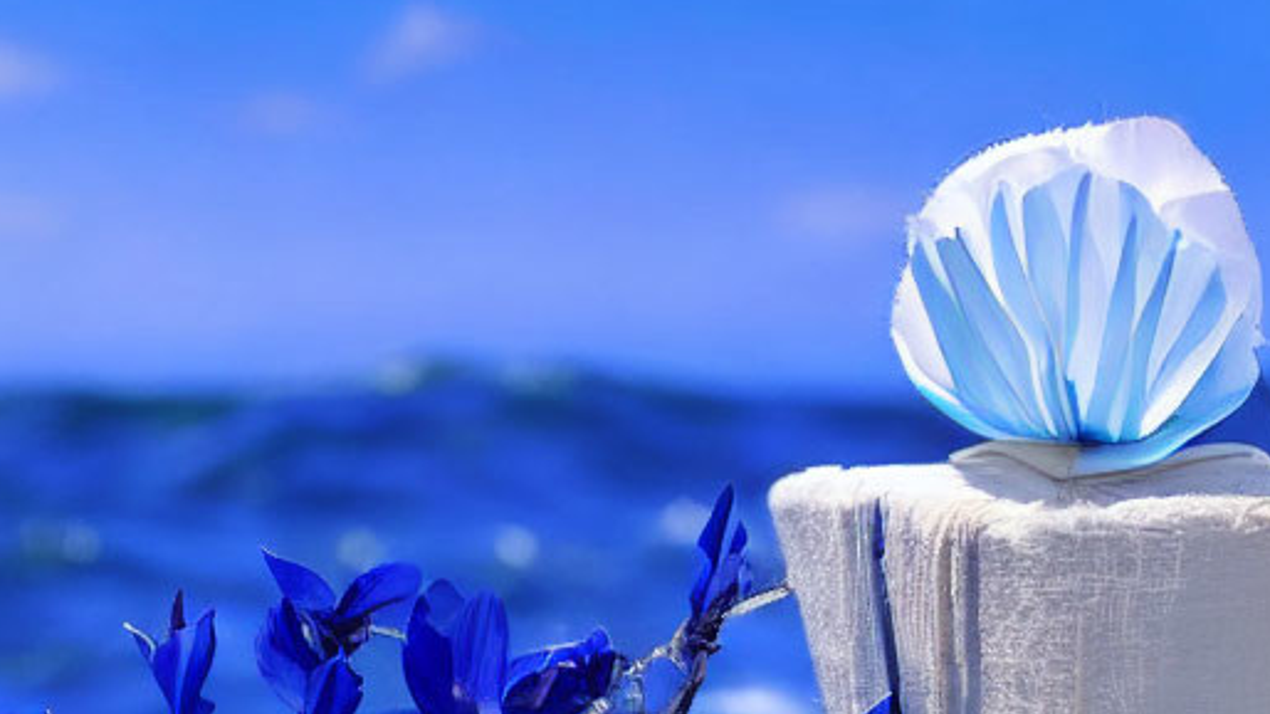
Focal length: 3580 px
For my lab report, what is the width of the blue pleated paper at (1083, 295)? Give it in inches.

3 in

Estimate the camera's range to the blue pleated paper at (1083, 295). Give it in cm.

69 cm

